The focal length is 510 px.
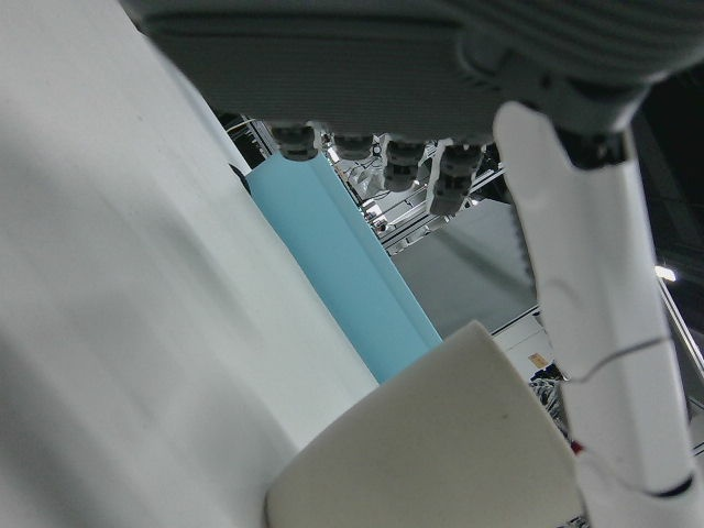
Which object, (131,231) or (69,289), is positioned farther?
(131,231)

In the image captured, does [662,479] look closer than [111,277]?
Yes

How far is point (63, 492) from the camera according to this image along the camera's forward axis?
119mm

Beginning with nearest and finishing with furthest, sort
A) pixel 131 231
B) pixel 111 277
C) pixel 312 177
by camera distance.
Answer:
pixel 111 277 → pixel 131 231 → pixel 312 177

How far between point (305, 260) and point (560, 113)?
1.602 ft

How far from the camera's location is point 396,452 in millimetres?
170

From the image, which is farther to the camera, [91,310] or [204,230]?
[204,230]

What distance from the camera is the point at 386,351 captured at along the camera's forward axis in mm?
586

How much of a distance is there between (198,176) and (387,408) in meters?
0.27

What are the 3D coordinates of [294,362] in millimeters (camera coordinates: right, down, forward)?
(-39, 66, 335)

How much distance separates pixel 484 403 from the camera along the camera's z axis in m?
0.17

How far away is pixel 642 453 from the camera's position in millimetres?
83

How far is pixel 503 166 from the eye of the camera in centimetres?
8.2

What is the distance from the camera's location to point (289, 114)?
87 mm

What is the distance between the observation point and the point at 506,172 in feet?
0.27

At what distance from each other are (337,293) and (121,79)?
0.30 m

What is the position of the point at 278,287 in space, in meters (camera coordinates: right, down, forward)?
(-0.061, 0.021, 0.413)

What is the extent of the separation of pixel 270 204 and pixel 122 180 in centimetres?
28.9

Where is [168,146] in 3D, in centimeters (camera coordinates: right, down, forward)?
(-13.0, -8.1, 35.7)

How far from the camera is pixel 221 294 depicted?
0.29m

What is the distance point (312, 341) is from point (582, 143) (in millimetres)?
357

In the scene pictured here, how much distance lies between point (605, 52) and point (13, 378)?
0.462 feet

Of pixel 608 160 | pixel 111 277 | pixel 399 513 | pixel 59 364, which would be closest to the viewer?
pixel 608 160
